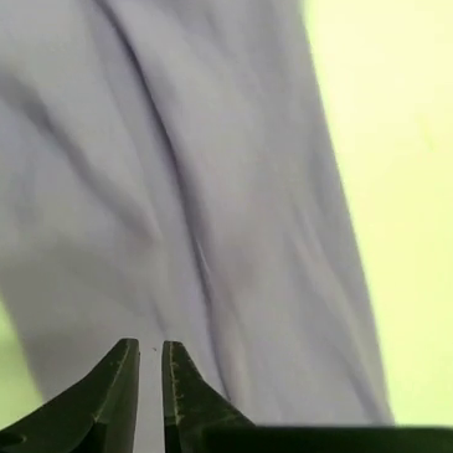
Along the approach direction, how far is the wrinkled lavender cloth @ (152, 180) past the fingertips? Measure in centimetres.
13.7

